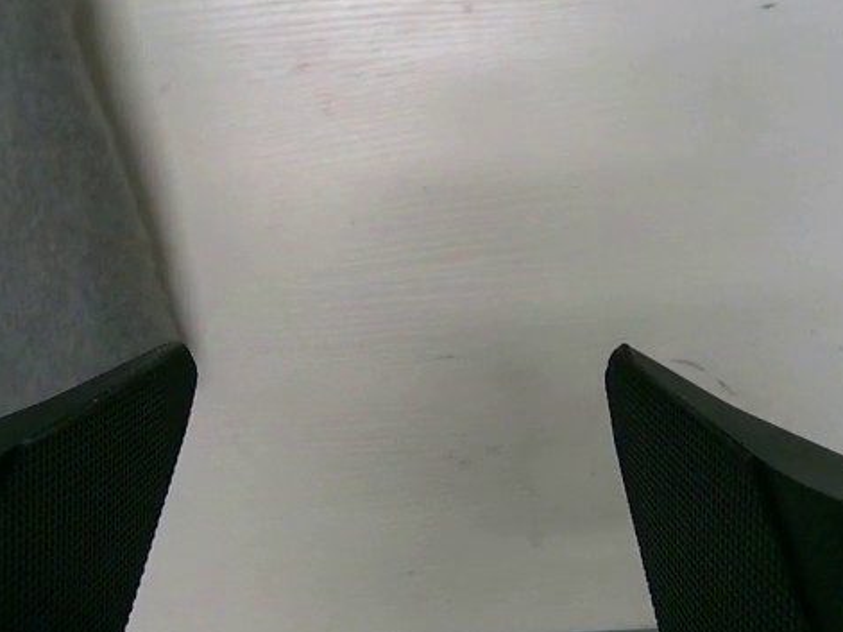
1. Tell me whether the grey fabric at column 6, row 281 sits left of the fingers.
yes
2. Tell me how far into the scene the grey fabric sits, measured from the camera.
30.7 centimeters
